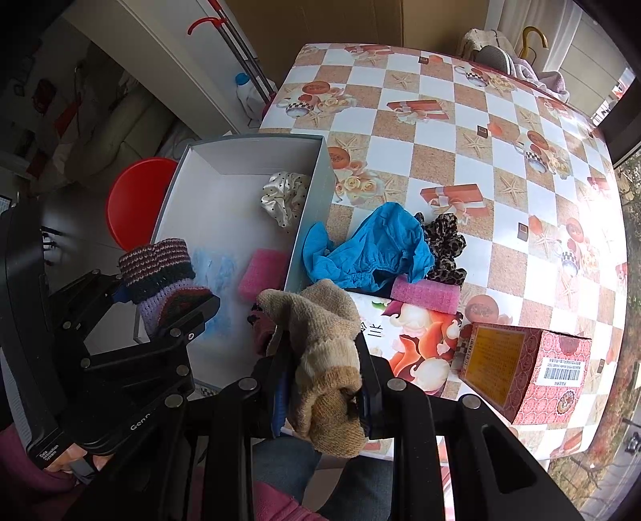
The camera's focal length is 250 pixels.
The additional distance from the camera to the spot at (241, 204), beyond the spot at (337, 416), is 27 centimeters.
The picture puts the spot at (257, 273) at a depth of 29 centimeters.
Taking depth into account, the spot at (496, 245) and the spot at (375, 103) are 30 centimeters apart.
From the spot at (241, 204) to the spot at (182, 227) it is 10 centimeters.
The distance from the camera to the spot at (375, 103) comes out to 34 centimeters.
